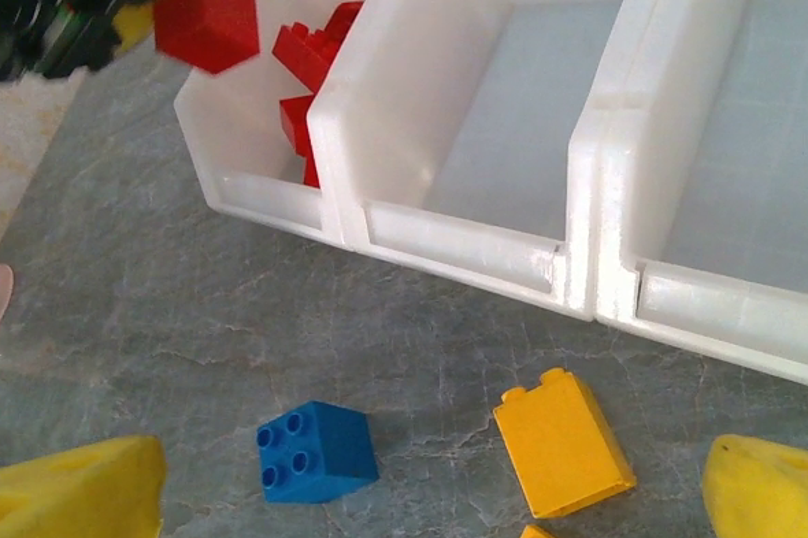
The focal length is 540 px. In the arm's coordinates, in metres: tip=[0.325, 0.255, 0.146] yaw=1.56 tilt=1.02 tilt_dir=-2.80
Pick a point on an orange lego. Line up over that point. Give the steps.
Orange lego: at (563, 441)
Spot straight below the gripper: (582, 493)
Gap right in the image ≈ -0.004 m
Gap up in the image ≈ 0.016 m
Image right, in the arm's axes = (cos(yaw), sin(yaw)) = (cos(1.56), sin(1.56)) = (0.011, 1.000)
Image up, in the arm's axes = (-sin(yaw), cos(yaw)) = (-1.000, 0.011)
Move = gap right · image right + gap up · image up = -0.004 · (0.011, 1.000) + 0.016 · (-1.000, 0.011) = (-0.016, -0.004) m
New position = tip + move = (0.325, 0.255) + (-0.016, -0.004) = (0.309, 0.251) m
Distance to move = √((-0.016)² + (-0.004)²) = 0.016 m
Lined up before the move (within 0.02 m)? 0.016 < 0.02, so yes
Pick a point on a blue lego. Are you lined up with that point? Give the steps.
Blue lego: at (317, 452)
Spot straight below the gripper: (582, 493)
Gap right in the image ≈ -0.101 m
Gap up in the image ≈ 0.017 m
Image right, in the arm's axes = (cos(yaw), sin(yaw)) = (cos(1.56), sin(1.56)) = (0.011, 1.000)
Image up, in the arm's axes = (-sin(yaw), cos(yaw)) = (-1.000, 0.011)
Move = gap right · image right + gap up · image up = -0.101 · (0.011, 1.000) + 0.017 · (-1.000, 0.011) = (-0.018, -0.101) m
New position = tip + move = (0.325, 0.255) + (-0.018, -0.101) = (0.307, 0.154) m
Distance to move = √((-0.018)² + (-0.101)²) = 0.103 m
Lined up (within 0.02 m)? 0.103 ≥ 0.02, so no
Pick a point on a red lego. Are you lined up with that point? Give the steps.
Red lego: at (206, 15)
Spot straight below the gripper: (582, 493)
Gap right in the image ≈ -0.076 m
Gap up in the image ≈ 0.140 m
Image right, in the arm's axes = (cos(yaw), sin(yaw)) = (cos(1.56), sin(1.56)) = (0.011, 1.000)
Image up, in the arm's axes = (-sin(yaw), cos(yaw)) = (-1.000, 0.011)
Move = gap right · image right + gap up · image up = -0.076 · (0.011, 1.000) + 0.140 · (-1.000, 0.011) = (-0.141, -0.074) m
New position = tip + move = (0.325, 0.255) + (-0.141, -0.074) = (0.184, 0.181) m
Distance to move = √((-0.141)² + (-0.074)²) = 0.159 m
Lined up (within 0.02 m)? 0.159 ≥ 0.02, so no
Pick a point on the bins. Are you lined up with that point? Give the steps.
Bins: at (463, 245)
Spot straight below the gripper: (582, 493)
Gap right in the image ≈ -0.033 m
Gap up in the image ≈ 0.092 m
Image right, in the arm's axes = (cos(yaw), sin(yaw)) = (cos(1.56), sin(1.56)) = (0.011, 1.000)
Image up, in the arm's axes = (-sin(yaw), cos(yaw)) = (-1.000, 0.011)
Move = gap right · image right + gap up · image up = -0.033 · (0.011, 1.000) + 0.092 · (-1.000, 0.011) = (-0.092, -0.032) m
New position = tip + move = (0.325, 0.255) + (-0.092, -0.032) = (0.233, 0.223) m
Distance to move = √((-0.092)² + (-0.032)²) = 0.097 m
Lined up (within 0.02 m)? 0.097 ≥ 0.02, so no
